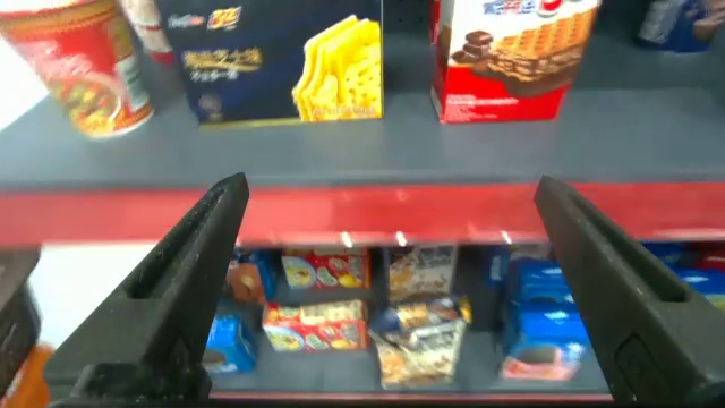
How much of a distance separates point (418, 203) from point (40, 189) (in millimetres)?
278

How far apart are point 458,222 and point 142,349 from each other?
232 millimetres

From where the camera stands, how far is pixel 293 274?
0.62m

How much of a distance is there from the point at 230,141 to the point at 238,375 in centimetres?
42.0

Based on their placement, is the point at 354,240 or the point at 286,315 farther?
the point at 286,315

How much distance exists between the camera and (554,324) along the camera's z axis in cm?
48.6

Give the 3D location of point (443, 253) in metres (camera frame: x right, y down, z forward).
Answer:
(0.113, 0.064, 0.521)

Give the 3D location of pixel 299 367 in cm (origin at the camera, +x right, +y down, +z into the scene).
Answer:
(-9.8, 24.9, 58.0)

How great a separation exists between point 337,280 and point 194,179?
39.7 cm

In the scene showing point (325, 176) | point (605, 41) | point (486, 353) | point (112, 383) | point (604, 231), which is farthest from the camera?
point (486, 353)

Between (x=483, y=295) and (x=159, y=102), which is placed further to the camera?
(x=483, y=295)

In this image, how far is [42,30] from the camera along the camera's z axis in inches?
9.90

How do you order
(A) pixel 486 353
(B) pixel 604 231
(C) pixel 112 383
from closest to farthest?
(C) pixel 112 383
(B) pixel 604 231
(A) pixel 486 353

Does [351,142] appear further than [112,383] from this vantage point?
Yes

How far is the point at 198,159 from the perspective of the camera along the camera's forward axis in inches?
11.42

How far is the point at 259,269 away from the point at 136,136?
313 mm

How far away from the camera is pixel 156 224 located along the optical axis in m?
0.28

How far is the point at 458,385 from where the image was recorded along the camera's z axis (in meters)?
0.57

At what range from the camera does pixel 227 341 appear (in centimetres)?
52.1

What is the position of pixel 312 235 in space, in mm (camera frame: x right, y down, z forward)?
(-37, 20, 274)

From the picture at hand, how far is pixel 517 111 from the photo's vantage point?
0.31 meters

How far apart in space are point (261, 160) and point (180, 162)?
63 millimetres

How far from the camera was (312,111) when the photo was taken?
0.32 metres
